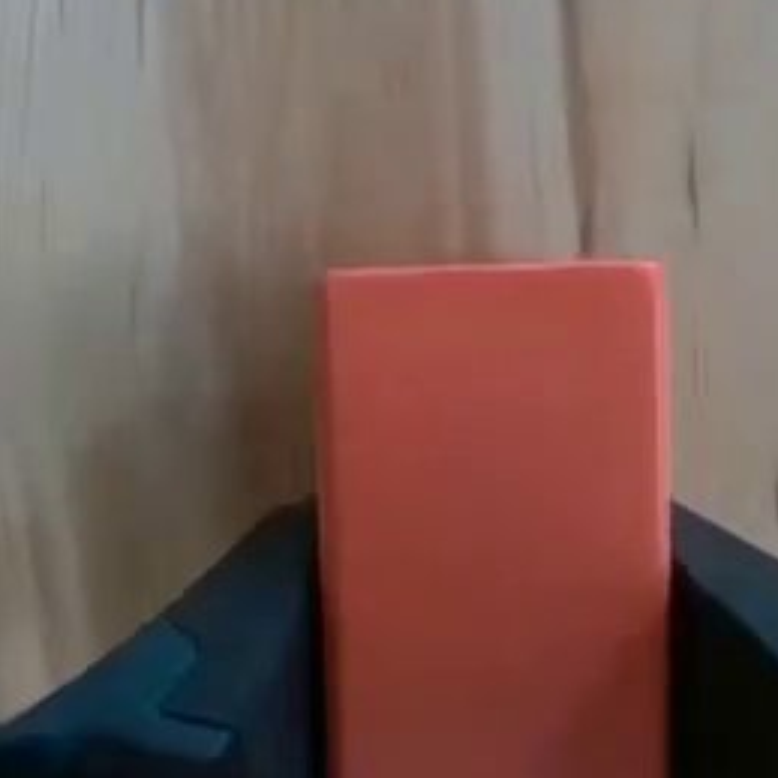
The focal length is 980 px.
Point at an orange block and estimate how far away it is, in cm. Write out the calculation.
Pixel: (491, 361)
Endpoints: (322, 581), (668, 581)
Size in the image = 668 - 322 = 346 px
Physical size ~ 2.8 cm
Depth = focal length * physical size / size in the image = 980 * 2.8 / 346 = 7.9 cm
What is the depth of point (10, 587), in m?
0.101
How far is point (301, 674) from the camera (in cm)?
7.6
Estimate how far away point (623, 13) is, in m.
0.103
